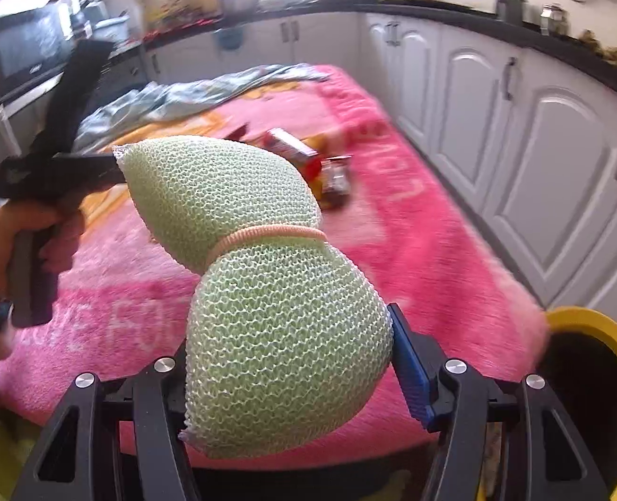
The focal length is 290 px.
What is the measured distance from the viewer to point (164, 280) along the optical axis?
0.23 m

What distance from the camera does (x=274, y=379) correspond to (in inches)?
2.67

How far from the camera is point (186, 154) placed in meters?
0.10

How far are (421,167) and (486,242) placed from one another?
2.486 ft

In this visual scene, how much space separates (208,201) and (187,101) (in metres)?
0.55

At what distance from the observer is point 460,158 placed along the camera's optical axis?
2.998 ft

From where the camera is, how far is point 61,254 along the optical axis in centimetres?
15.7

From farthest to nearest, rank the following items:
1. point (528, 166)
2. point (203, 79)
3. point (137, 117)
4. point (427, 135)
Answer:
point (203, 79), point (427, 135), point (528, 166), point (137, 117)

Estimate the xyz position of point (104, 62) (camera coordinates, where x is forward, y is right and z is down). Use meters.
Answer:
(0.120, -0.131, -0.117)

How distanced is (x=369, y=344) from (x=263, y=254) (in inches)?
1.66

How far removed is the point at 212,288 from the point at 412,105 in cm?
135.3

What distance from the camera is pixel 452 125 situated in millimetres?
897

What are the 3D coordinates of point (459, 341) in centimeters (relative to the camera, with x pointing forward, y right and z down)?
(17.1, 10.1, 6.2)

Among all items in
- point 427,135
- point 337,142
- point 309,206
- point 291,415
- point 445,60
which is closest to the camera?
point 291,415

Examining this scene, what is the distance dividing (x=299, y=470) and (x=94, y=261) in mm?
282

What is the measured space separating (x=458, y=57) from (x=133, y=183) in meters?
1.02

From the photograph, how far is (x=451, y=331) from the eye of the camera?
17.5cm

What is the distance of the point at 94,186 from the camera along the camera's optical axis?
5.33 inches

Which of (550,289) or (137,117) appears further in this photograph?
(550,289)

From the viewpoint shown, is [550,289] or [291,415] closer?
[291,415]

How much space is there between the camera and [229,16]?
120.4 cm

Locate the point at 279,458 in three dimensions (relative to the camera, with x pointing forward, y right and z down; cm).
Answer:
(14.1, -1.7, 12.5)
